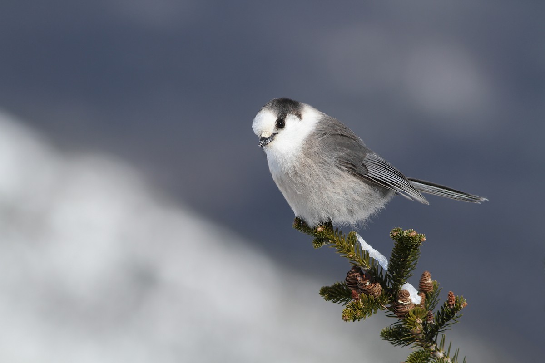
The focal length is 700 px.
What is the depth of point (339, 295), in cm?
60.8
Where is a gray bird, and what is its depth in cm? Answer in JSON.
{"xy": [332, 166], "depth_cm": 69.4}
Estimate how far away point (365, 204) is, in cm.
71.9
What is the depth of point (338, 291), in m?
0.61
